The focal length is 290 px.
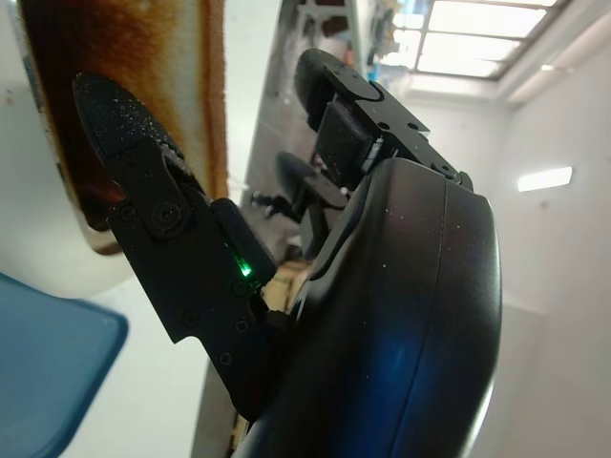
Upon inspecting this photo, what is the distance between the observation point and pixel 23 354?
24.5 centimetres

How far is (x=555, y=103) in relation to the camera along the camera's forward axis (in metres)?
2.51

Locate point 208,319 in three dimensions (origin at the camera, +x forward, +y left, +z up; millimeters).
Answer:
(67, 20, -22)

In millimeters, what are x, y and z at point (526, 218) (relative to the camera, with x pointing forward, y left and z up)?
(2566, -2085, 60)

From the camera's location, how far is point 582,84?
2.24m

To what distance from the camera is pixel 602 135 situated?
1.99m

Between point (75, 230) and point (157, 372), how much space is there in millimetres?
444

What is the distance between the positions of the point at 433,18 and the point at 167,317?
345.8cm

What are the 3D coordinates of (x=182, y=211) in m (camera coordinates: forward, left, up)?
(0.069, 0.027, 0.003)

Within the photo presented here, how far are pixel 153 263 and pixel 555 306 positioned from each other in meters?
2.88

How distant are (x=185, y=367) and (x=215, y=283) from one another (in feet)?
1.86

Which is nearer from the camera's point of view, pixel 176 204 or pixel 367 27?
pixel 176 204

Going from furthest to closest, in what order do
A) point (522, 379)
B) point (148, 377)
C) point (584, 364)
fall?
point (522, 379) → point (584, 364) → point (148, 377)

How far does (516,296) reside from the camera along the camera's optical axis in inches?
96.89

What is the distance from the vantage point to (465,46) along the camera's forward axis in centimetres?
278.4

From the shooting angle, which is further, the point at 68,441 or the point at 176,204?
the point at 68,441

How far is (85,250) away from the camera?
10.9 cm

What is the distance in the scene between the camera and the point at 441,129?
3243 millimetres

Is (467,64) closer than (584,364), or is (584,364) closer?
(584,364)

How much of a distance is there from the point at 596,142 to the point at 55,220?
10.028 ft

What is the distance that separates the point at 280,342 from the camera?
0.07 metres

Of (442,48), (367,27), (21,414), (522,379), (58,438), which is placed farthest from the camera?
(442,48)

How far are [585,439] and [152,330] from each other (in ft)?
8.52
